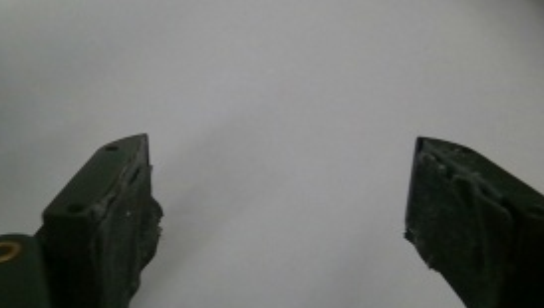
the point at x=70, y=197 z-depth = 6.9 centimetres.
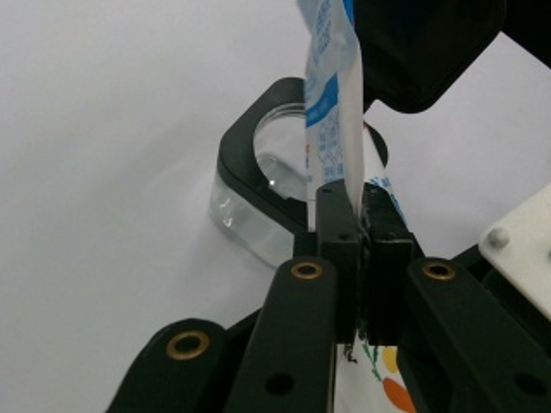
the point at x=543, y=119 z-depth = 36.2 centimetres.
